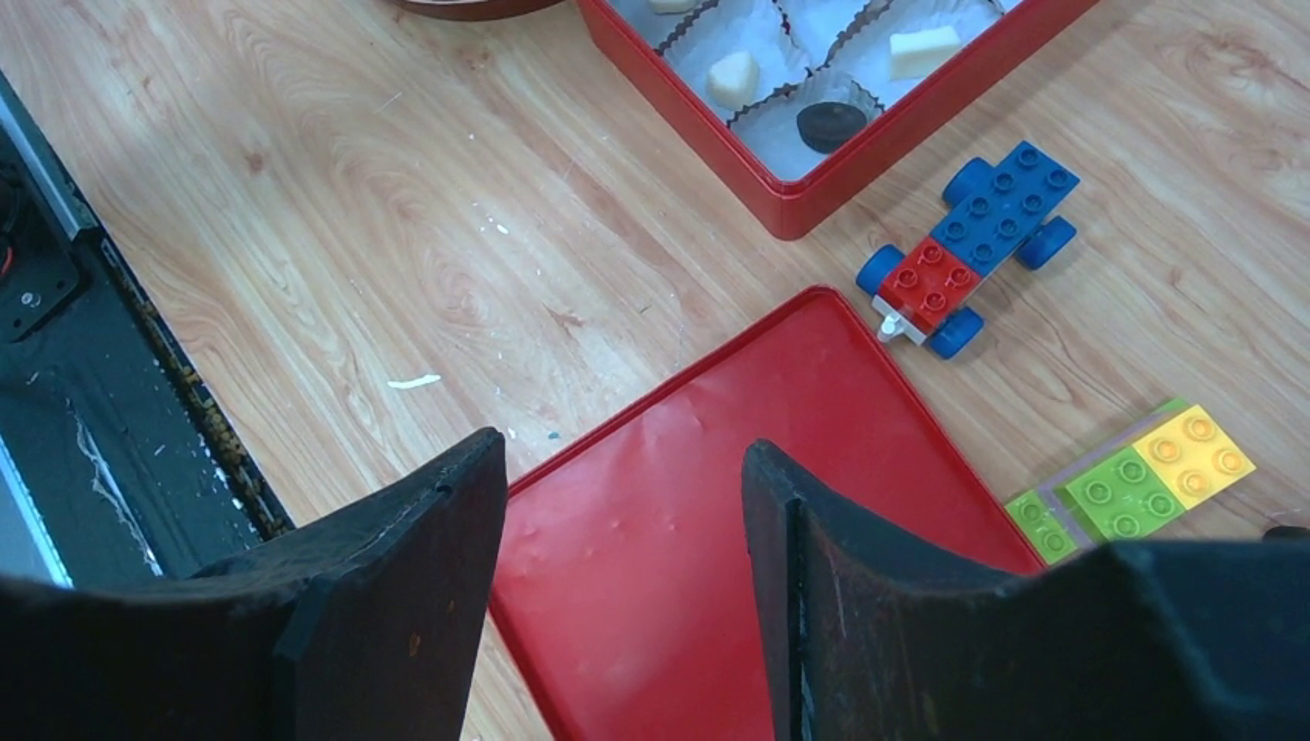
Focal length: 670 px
Prompt: Jaw opening for the blue block seen at column 998, row 215?
Response: Approximately 0.032 metres.

Prompt: Where along the depth axis is the red box seen at column 793, row 204, counting from the camera?
Response: Its depth is about 0.323 metres.

Prompt: how long is the blue block seen at column 998, row 215 actually, not in the image
Response: I'd guess 0.062 metres.

Prompt: What is the distance between the red box seen at column 793, row 204 and the blue block seen at column 998, row 215, measured point to point?
Response: Just about 0.093 metres.

Prompt: From where this photo was taken, how far away is the blue block seen at column 998, row 215?
Response: Its depth is about 0.303 metres.

